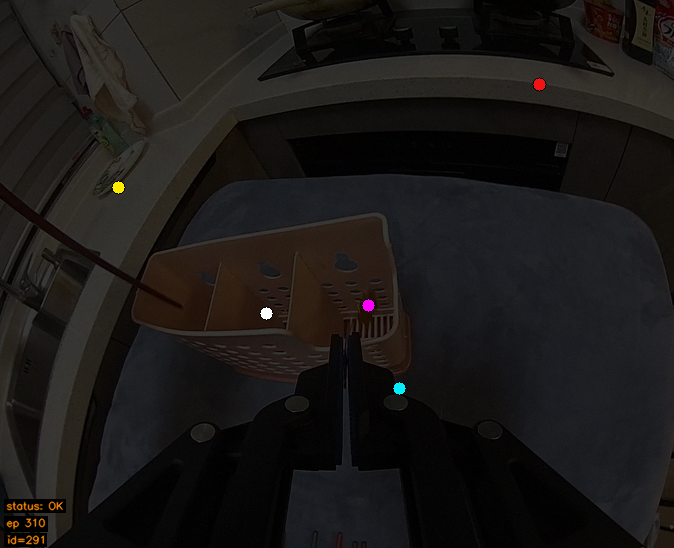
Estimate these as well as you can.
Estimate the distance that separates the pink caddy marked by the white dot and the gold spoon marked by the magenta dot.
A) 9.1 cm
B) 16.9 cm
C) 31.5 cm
A) 9.1 cm
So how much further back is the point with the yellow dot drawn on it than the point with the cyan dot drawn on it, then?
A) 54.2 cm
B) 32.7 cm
B) 32.7 cm
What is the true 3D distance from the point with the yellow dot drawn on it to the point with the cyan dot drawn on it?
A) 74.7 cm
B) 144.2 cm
A) 74.7 cm
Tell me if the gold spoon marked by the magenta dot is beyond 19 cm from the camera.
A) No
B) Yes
B) Yes
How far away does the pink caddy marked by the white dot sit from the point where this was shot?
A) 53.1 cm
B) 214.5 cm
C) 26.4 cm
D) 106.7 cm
C) 26.4 cm
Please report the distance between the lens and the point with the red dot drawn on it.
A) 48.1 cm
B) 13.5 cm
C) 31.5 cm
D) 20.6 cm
C) 31.5 cm
